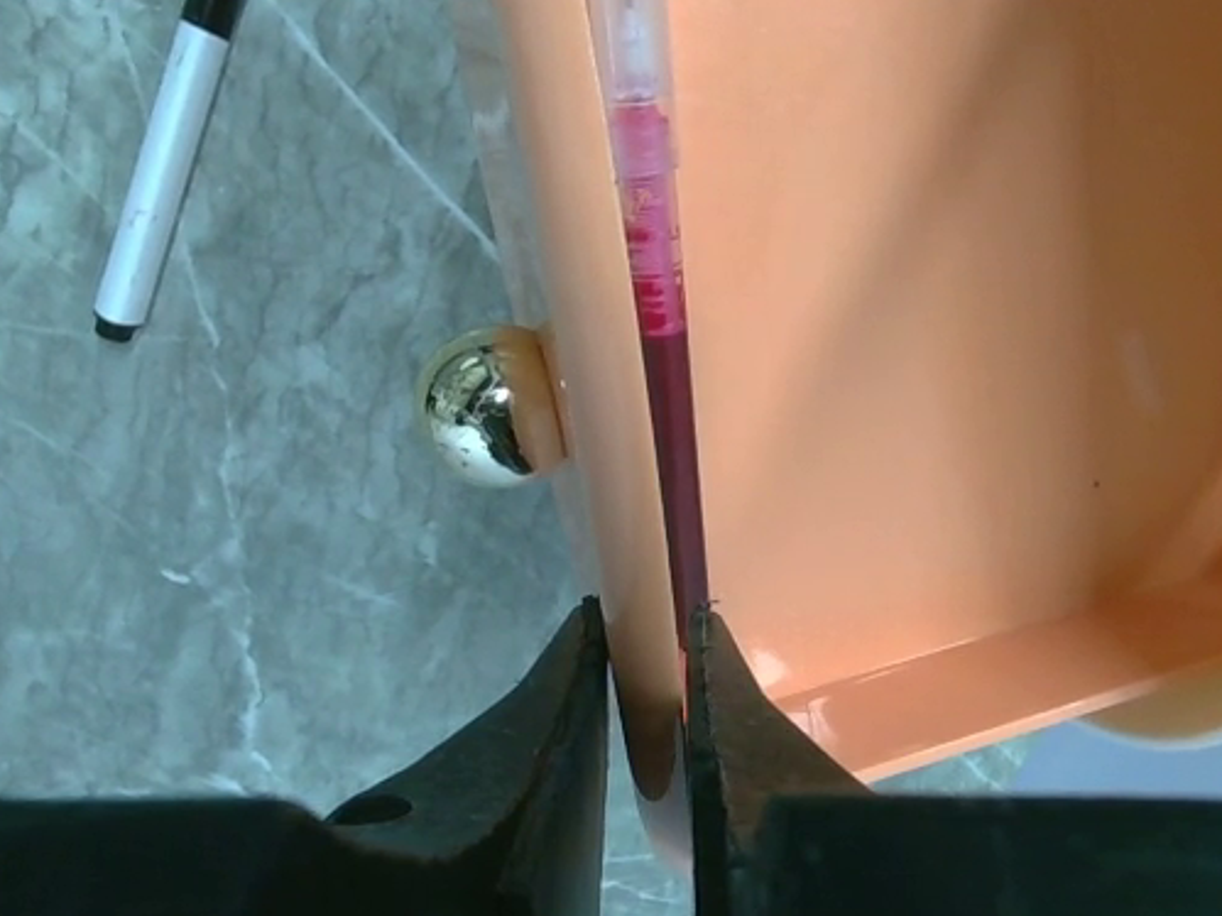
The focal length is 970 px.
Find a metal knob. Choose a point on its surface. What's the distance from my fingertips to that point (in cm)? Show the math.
Where the fingertips would meet: at (652, 631), depth ≈ 14.9 cm
Metal knob: at (486, 400), depth ≈ 14.4 cm
Ahead = object depth - fingertip depth = 14.4 - 14.9 = -0.5 cm
Right of the fingertips ≈ -2.5 cm
Down from the fingertips ≈ -3.5 cm
Total distance = √(ahead² + right² + down²) = √((-0.5)² + (-2.5)² + (-3.5)²) = 4.3 cm
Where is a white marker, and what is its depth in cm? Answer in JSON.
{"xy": [214, 1], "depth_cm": 26.3}
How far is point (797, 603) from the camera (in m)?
0.203
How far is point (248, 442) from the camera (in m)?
0.317
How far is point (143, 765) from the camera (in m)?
0.350
